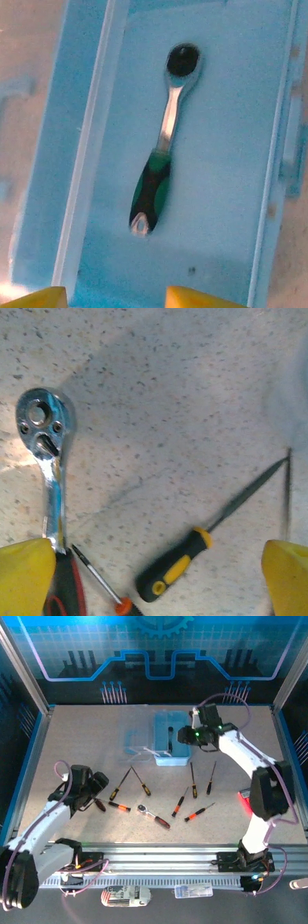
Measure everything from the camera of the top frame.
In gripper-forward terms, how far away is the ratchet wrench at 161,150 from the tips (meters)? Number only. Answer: 0.162
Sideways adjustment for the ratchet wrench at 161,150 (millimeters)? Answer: right: 37
